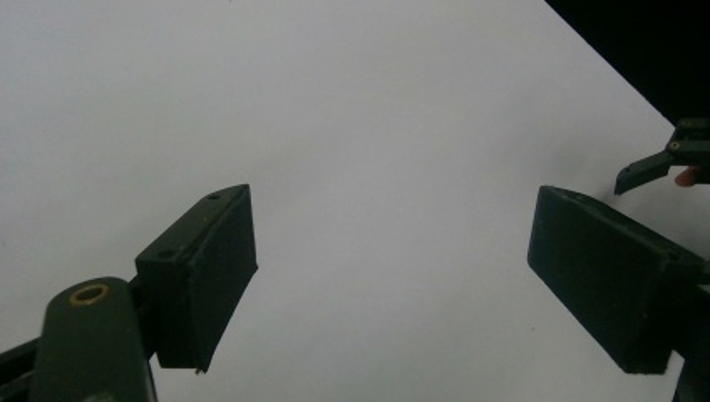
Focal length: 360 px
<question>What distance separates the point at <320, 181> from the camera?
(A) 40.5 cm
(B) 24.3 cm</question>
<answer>(B) 24.3 cm</answer>
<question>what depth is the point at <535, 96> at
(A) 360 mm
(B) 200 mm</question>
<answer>(A) 360 mm</answer>
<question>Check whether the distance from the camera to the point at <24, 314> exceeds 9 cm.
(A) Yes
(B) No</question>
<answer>(A) Yes</answer>
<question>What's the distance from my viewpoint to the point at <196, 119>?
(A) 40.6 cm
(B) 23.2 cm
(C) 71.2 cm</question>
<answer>(B) 23.2 cm</answer>
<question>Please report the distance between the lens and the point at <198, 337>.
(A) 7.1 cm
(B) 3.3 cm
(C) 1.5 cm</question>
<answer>(A) 7.1 cm</answer>
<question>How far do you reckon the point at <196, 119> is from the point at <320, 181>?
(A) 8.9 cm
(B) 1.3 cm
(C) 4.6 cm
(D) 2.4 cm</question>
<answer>(A) 8.9 cm</answer>
